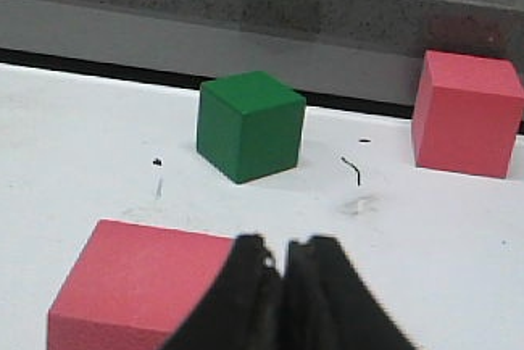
- How must the pink cube seen at x=471, y=100 translate in the camera frame (left/right, up/down, forward/back) to arrive where the green cube seen at x=252, y=115 is?
- Left 14 centimeters, then down 1 centimeter, then back 4 centimeters.
- Is the green cube seen at x=252, y=115 narrow enough for the fingers, given they open to 8 centimeters?
- Yes.
